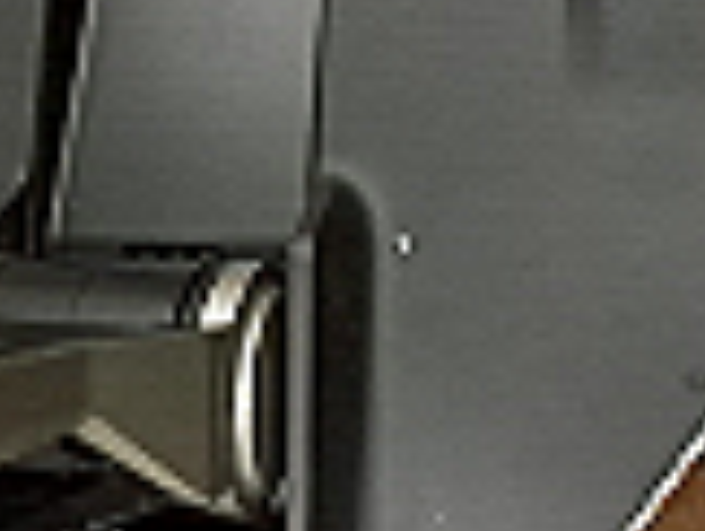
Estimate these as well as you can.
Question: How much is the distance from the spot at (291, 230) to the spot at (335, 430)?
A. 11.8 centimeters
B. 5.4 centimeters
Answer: A

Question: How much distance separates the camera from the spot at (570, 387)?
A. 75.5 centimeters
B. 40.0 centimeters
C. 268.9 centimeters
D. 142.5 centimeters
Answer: B

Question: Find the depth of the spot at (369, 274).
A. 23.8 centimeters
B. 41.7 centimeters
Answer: B

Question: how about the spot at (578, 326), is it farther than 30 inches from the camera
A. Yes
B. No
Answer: B

